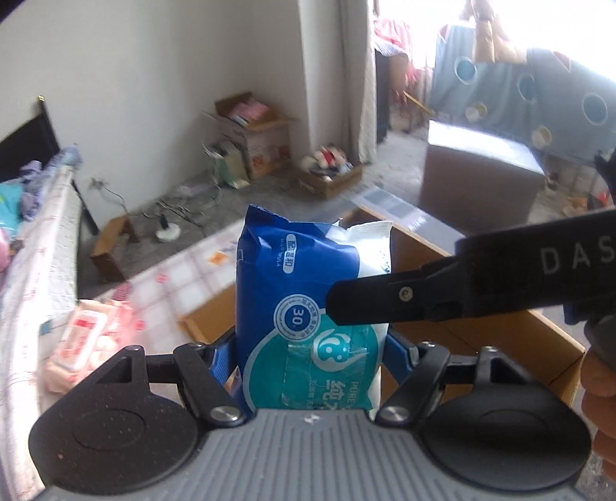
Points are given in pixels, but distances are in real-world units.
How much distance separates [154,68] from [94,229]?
1.07m

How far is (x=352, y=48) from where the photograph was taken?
1.19 m

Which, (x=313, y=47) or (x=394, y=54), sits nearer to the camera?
(x=313, y=47)

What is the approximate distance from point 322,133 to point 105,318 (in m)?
1.45

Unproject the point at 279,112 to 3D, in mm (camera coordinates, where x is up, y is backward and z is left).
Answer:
(885, -1545, 205)

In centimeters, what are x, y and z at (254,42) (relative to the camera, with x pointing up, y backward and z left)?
(133.0, -134.9, 36.2)

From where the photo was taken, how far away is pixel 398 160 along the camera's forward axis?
5.682 feet

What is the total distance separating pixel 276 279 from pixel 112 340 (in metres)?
0.41

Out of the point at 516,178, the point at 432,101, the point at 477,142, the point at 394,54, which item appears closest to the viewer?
the point at 516,178

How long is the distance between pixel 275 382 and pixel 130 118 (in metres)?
1.81

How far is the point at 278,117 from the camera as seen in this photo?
4.981ft

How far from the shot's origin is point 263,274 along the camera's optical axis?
0.384 feet

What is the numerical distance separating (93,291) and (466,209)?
1.80 m

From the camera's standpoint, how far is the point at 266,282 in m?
0.12

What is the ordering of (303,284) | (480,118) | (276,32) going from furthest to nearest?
(480,118), (276,32), (303,284)

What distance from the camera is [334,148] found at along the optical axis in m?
1.54

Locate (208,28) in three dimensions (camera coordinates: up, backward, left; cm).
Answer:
(140.7, -121.9, 63.9)

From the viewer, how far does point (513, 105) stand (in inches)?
54.44

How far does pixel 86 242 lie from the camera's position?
1342 mm

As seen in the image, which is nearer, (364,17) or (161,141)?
(364,17)

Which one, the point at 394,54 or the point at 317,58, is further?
the point at 394,54

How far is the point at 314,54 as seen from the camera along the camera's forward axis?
46.42 inches

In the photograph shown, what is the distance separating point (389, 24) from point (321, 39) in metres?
1.13
